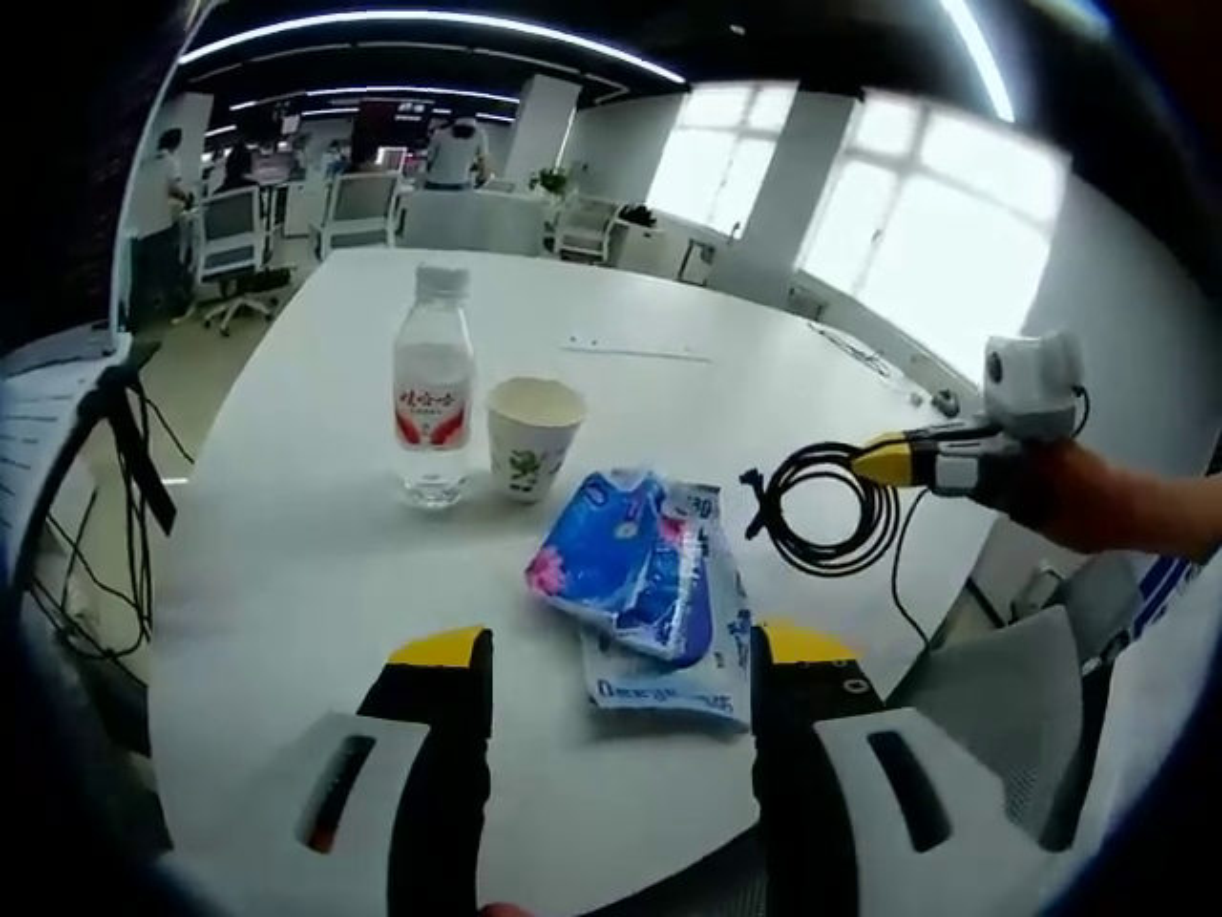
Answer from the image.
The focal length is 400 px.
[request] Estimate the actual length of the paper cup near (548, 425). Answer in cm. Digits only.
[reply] 9.2
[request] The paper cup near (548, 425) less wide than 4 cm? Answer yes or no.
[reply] No
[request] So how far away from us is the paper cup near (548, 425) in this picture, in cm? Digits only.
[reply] 29.1
